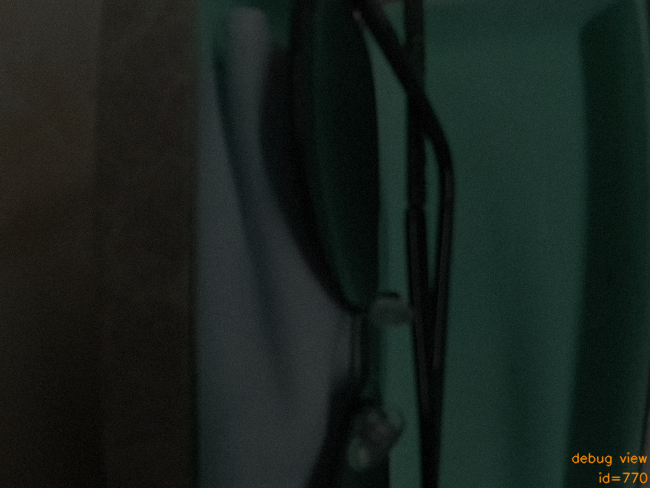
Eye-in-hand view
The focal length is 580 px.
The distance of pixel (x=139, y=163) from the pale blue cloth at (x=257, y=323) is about 0.032 m.
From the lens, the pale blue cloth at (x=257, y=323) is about 0.094 m away.
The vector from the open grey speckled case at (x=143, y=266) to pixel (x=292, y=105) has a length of 0.036 m.
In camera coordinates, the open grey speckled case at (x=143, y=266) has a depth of 0.086 m.
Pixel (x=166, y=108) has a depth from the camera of 0.084 m.
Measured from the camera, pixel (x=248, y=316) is 0.093 m away.
